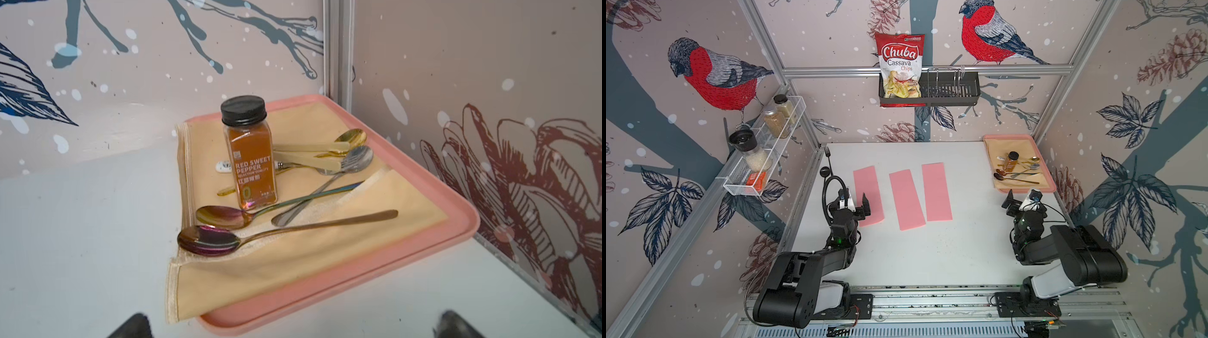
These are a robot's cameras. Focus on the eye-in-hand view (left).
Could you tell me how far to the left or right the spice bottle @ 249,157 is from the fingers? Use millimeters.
Roughly 42 mm to the left.

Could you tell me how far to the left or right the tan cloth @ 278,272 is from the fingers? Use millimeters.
Roughly 12 mm to the left.

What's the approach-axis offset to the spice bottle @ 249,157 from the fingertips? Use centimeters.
Around 19.2 cm to go.

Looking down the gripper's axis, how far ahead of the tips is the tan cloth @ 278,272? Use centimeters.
11.6 cm ahead.

